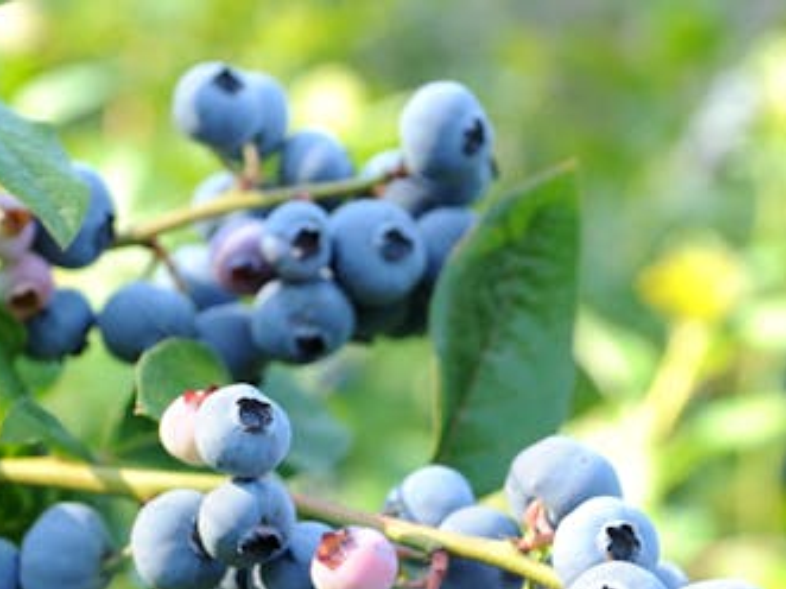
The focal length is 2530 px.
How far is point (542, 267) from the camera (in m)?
0.339
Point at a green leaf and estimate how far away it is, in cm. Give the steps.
Pixel: (506, 328)
Edges: (476, 490), (547, 172)
Size in the image = √((547 - 476)² + (490 - 172)²) = 326 px
Real size ≈ 4.4 cm
Depth = focal length × real size / size in the image = 2530 × 4.4 / 326 = 34.1 cm
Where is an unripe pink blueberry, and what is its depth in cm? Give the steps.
Pixel: (355, 566)
Edges: (309, 578), (397, 554)
Size in the image = √((397 - 309)² + (578 - 554)²) = 91 px
Real size ≈ 1.0 cm
Depth = focal length × real size / size in the image = 2530 × 1.0 / 91 = 27.8 cm
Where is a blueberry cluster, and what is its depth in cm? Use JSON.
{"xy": [252, 248], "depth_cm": 32.7}
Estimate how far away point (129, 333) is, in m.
0.324
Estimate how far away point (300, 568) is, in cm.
28.7
